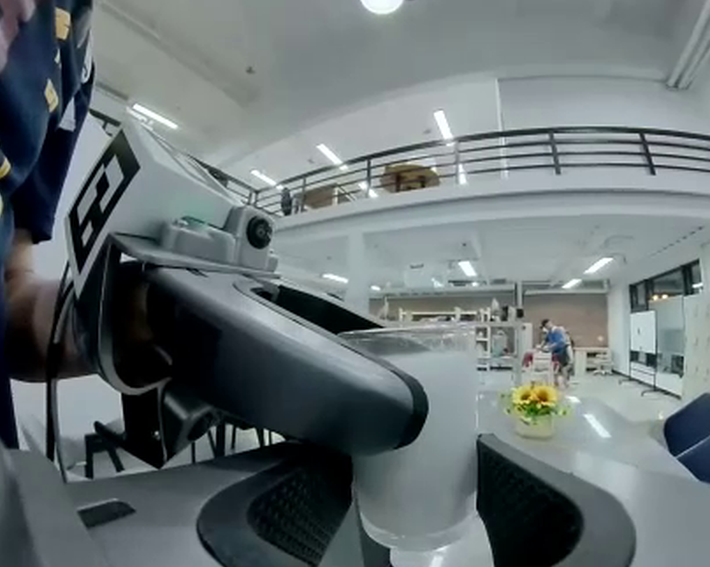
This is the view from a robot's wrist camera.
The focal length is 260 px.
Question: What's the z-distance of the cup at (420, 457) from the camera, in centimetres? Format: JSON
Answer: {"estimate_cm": 8.2}

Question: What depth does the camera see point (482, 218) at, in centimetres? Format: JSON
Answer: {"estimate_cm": 283.7}

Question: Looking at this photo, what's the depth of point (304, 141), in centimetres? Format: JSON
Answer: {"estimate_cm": 566.9}

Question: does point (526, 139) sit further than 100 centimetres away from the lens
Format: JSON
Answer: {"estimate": true}

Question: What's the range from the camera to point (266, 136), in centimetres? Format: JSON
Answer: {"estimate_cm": 556.2}

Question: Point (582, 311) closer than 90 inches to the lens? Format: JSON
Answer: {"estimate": false}

